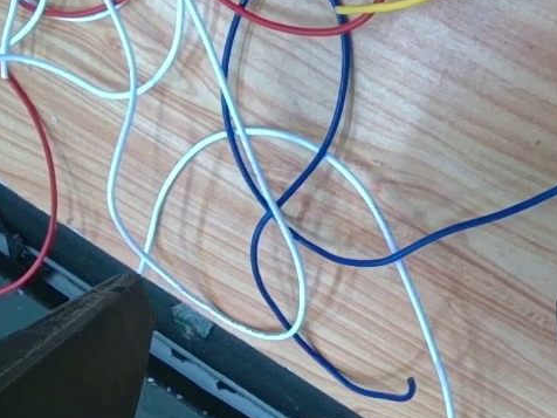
depth separation pixel (492, 55) to pixel (252, 241) (centimetres) = 3.9
pixel (28, 234) depth (centimetres) = 31.2
Euclidean distance pixel (529, 26) to pixel (384, 183) (centimetres) = 5.6
pixel (252, 241) / pixel (248, 212) distance (centimetres) = 1.9
distance camera to pixel (459, 124) (centimetres) = 18.0
nearer to lens (pixel (529, 26) / pixel (384, 183)) = pixel (529, 26)
Distance (pixel (28, 234), pixel (459, 124)) (centimetres) = 19.7
lens-to-pixel (248, 212) distance (centimetres) = 22.7
